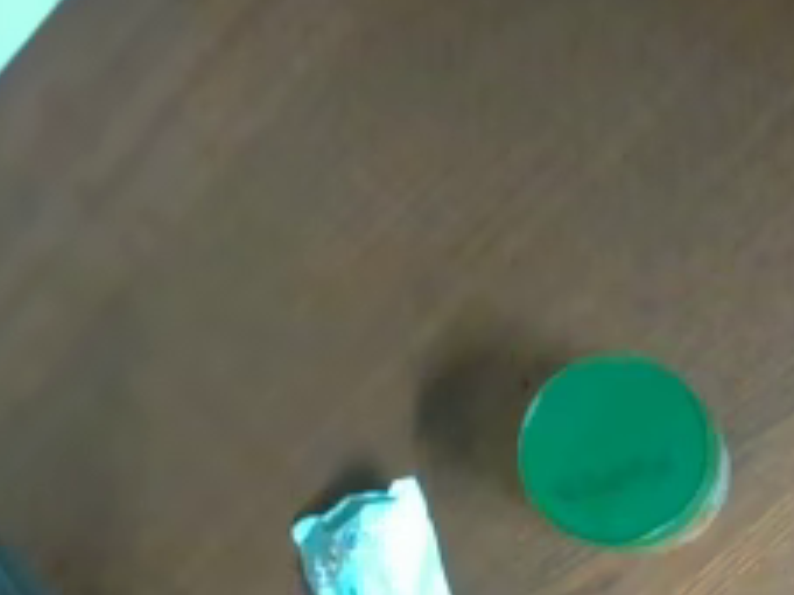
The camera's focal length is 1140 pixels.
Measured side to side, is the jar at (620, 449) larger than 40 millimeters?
Yes

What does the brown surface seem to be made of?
Wood

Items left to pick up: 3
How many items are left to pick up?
There are 3 items left to pick up.

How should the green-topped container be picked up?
Grip its sides, keep it upright

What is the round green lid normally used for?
Closing a container

